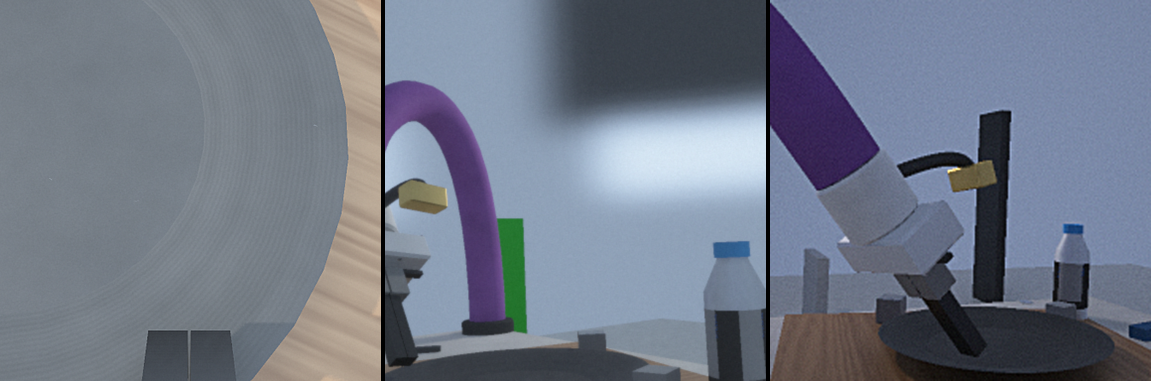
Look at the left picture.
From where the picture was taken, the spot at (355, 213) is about 7.7in away.
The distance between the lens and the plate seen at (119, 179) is 7.2in.
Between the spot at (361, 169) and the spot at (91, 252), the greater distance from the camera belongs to the spot at (361, 169).
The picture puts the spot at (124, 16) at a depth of 8.0in.
